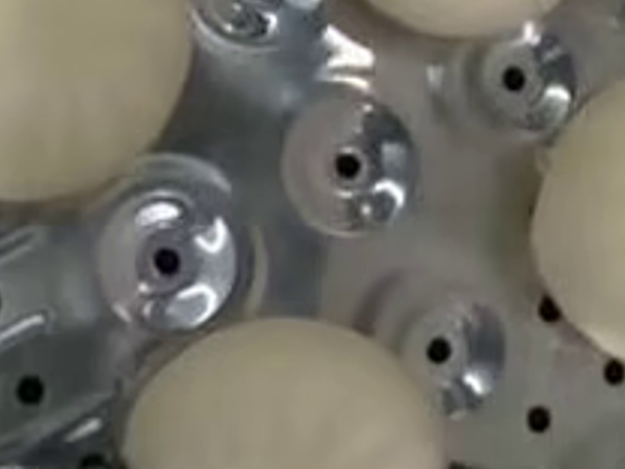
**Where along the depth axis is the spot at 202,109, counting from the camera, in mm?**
239

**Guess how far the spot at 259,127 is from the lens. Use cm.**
24.2

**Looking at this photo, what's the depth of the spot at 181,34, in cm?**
20.9

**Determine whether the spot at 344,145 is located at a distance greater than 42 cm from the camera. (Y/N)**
N

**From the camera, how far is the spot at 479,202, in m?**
0.255

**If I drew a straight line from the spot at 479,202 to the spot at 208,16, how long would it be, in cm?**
8.2

